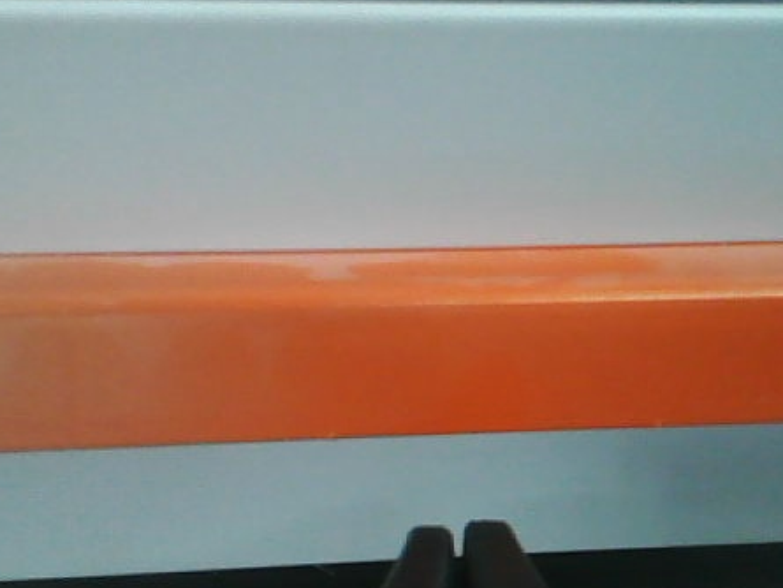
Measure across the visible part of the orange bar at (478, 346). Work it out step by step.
Real size ≈ 2.8 cm
Edges: (476, 251), (480, 430)
Apparent size = √((480 − 476)² + (430 − 251)²) = 179 px
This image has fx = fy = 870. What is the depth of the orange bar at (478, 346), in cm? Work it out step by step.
Depth = focal length × real size ÷ apparent size = 870 × 2.8 ÷ 179 = 13.6 cm
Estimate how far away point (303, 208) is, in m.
0.14
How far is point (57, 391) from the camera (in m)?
0.12
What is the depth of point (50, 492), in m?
0.18
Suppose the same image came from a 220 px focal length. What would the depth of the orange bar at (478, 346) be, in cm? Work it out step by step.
Depth = focal length × real size ÷ apparent size = 220 × 2.8 ÷ 179 = 3.4 cm
